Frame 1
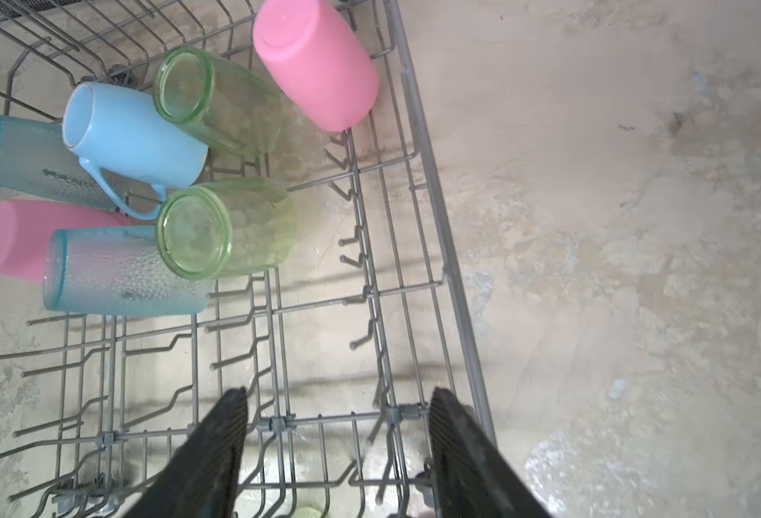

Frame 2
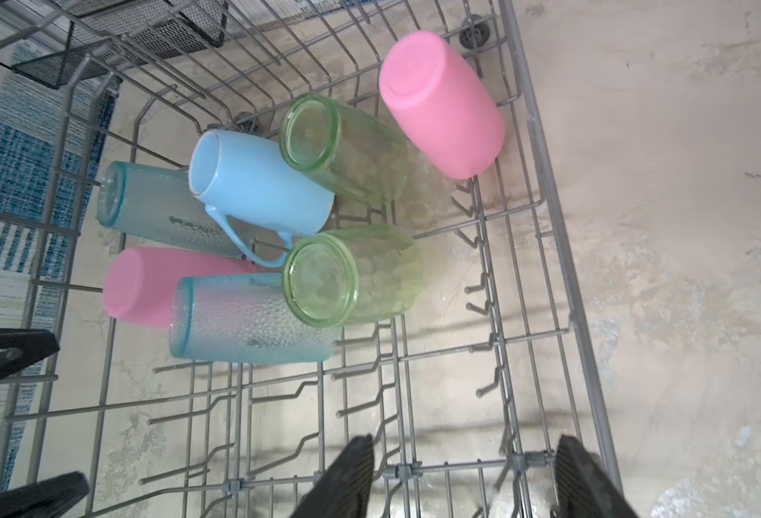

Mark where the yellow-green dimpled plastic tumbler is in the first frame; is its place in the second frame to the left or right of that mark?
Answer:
Right.
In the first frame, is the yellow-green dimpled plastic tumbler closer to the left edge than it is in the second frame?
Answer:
Yes.
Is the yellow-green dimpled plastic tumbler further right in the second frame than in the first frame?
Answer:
Yes.
